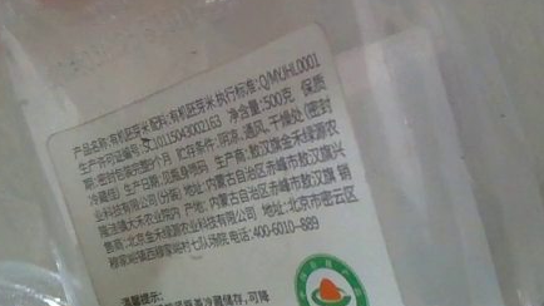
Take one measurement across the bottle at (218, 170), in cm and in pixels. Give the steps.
Actual size ≈ 13.3 cm
Edge pixels: (50, 214), (505, 98)
Apparent size = sqrt((505 - 50)^2 + (214 - 98)^2) = 470 px
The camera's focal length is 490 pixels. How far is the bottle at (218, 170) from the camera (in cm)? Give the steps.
Depth = focal length * actual size / apparent size = 490 * 13.3 / 470 = 13.9 cm
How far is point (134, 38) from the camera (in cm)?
13.8
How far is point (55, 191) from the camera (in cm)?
14.4
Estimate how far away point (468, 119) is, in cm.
12.7
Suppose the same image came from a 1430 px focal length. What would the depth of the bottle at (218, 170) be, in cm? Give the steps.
Depth = focal length * actual size / apparent size = 1430 * 13.3 / 470 = 40.5 cm
